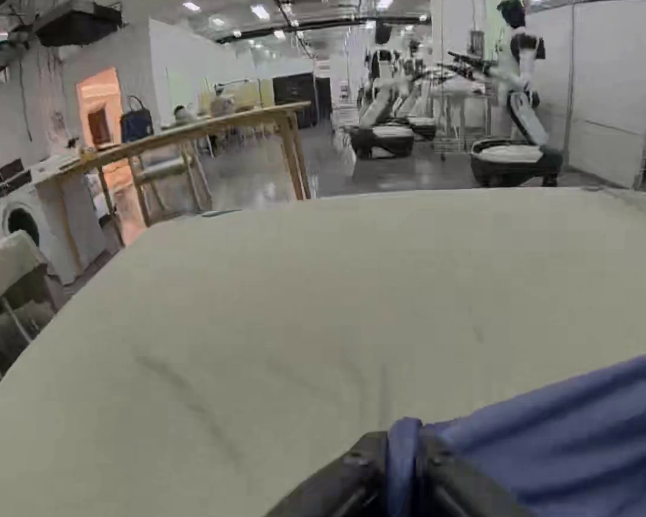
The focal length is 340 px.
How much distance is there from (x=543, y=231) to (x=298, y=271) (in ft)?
1.78

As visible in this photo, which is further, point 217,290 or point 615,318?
point 217,290

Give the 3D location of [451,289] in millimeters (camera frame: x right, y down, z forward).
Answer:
(200, 48, 500)

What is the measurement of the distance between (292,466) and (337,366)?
14.0 centimetres

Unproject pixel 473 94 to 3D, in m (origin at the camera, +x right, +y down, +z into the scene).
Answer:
(1.568, -1.872, 3.229)

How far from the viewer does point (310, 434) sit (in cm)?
31.0

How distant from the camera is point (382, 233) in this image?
2.402 ft

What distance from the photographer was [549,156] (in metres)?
2.08

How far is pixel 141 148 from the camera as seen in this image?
5.355 feet

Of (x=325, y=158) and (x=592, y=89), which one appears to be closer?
(x=592, y=89)

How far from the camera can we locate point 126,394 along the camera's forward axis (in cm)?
40.1

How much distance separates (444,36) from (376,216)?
5.47m

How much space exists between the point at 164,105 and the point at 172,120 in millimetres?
355

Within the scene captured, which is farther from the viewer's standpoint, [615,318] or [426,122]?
[426,122]

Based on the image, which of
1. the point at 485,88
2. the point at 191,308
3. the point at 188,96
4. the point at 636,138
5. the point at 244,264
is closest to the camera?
the point at 191,308

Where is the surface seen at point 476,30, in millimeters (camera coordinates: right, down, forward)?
(2276, -3873, 4399)

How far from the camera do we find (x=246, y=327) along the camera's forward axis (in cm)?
49.9

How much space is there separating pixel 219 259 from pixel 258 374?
0.40 metres

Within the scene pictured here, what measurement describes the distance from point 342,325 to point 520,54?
2.42 meters

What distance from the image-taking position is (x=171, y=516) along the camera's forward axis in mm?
241

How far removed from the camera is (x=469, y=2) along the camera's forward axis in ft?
13.84

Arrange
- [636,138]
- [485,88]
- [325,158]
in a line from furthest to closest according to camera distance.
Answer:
[325,158], [485,88], [636,138]

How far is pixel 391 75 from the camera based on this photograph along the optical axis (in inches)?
127.86
